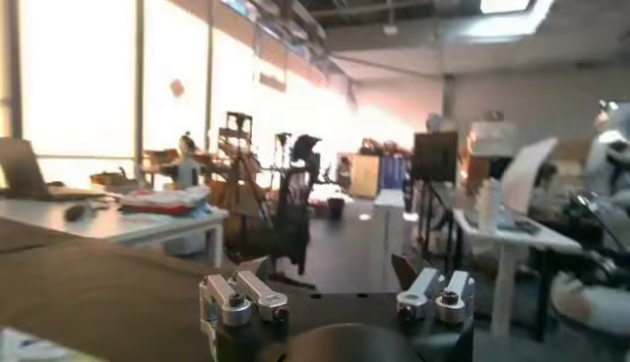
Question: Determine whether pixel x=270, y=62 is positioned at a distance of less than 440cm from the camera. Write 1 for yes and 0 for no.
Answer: 0

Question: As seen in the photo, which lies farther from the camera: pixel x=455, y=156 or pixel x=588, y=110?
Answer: Pixel x=588, y=110

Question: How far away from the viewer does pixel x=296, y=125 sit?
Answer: Around 814cm

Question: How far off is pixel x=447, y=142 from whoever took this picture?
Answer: Around 202cm

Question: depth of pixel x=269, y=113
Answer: Around 697cm

